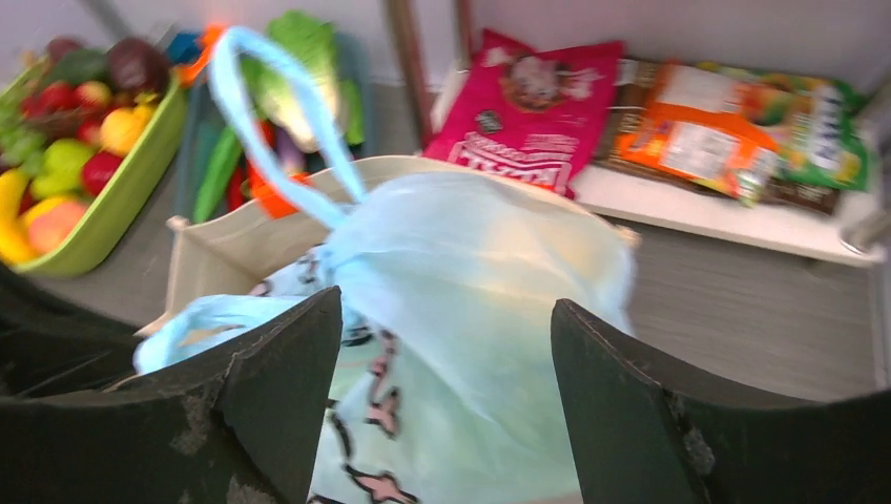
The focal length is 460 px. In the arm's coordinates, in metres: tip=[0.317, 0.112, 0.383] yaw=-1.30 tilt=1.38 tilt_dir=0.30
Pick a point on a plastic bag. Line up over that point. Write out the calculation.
Plastic bag: pixel (474, 264)
Where the gripper would land: (456, 353)
Offset right in the picture ≈ 0.009 m
Offset up in the picture ≈ 0.040 m
Picture right, in the arm's axes = (cos(yaw), sin(yaw)) = (cos(-1.30), sin(-1.30)) = (0.267, -0.964)
Picture up, in the arm's axes = (-sin(yaw), cos(yaw)) = (0.964, 0.267)
Move = offset right × picture right + offset up × picture up = 0.009 × (0.267, -0.964) + 0.040 × (0.964, 0.267) = (0.041, 0.002) m
Goal = tip + move = (0.317, 0.112) + (0.041, 0.002) = (0.358, 0.114) m
Length of the move = √(0.041² + 0.002²) = 0.041 m
Lined up before moving (within 0.02 m)? 0.041 ≥ 0.02, so no
